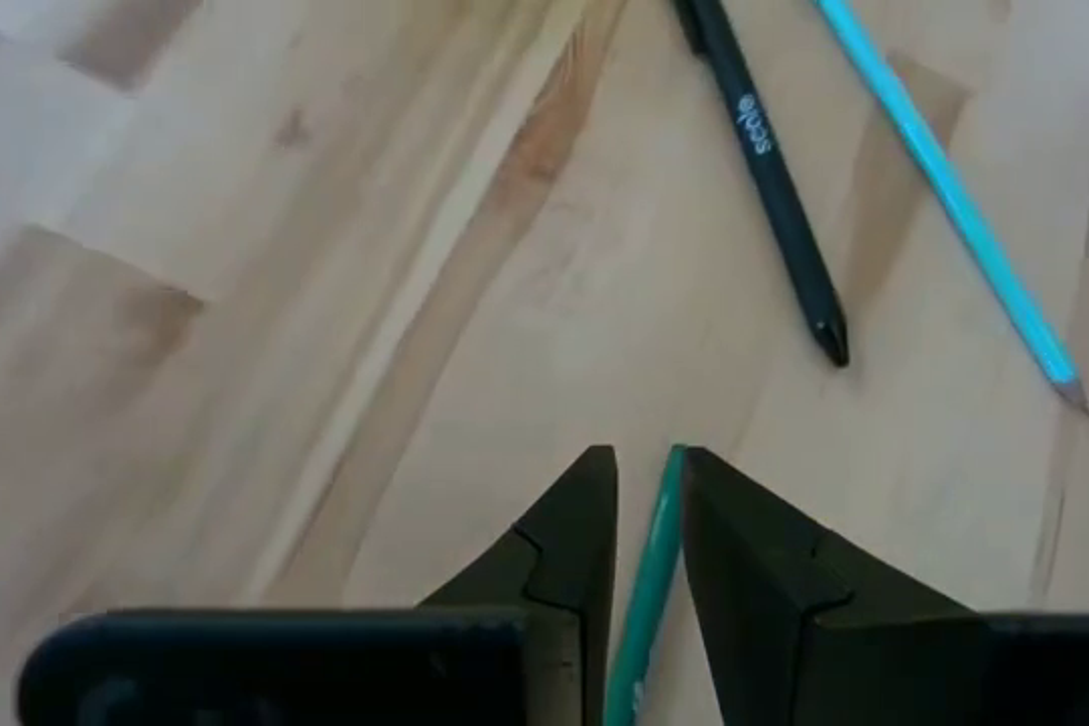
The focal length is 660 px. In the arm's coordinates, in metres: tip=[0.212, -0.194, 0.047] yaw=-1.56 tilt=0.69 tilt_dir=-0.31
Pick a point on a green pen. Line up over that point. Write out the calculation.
Green pen: at (644, 585)
Where the gripper would land: (587, 509)
Offset right in the picture ≈ 0.014 m
Offset up in the picture ≈ -0.017 m
Picture right, in the arm's axes = (cos(yaw), sin(yaw)) = (cos(-1.56), sin(-1.56)) = (0.011, -1.000)
Picture up, in the arm's axes = (-sin(yaw), cos(yaw)) = (1.000, 0.011)
Move = offset right × picture right + offset up × picture up = 0.014 × (0.011, -1.000) + (-0.017) × (1.000, 0.011) = (-0.017, -0.014) m
Goal = tip + move = (0.212, -0.194) + (-0.017, -0.014) = (0.195, -0.208) m
Distance to move = √((-0.017)² + (-0.014)²) = 0.022 m
Already lined up (within 0.02 m)? 0.022 ≥ 0.02, so no
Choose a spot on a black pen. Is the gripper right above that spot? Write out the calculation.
Black pen: at (773, 172)
Where the gripper would land: (587, 509)
Offset right in the picture ≈ 0.052 m
Offset up in the picture ≈ 0.093 m
Picture right, in the arm's axes = (cos(yaw), sin(yaw)) = (cos(-1.56), sin(-1.56)) = (0.011, -1.000)
Picture up, in the arm's axes = (-sin(yaw), cos(yaw)) = (1.000, 0.011)
Move = offset right × picture right + offset up × picture up = 0.052 × (0.011, -1.000) + 0.093 × (1.000, 0.011) = (0.094, -0.051) m
Goal = tip + move = (0.212, -0.194) + (0.094, -0.051) = (0.306, -0.245) m
Distance to move = √(0.094² + (-0.051)²) = 0.107 m
Lined up (within 0.02 m)? 0.107 ≥ 0.02, so no
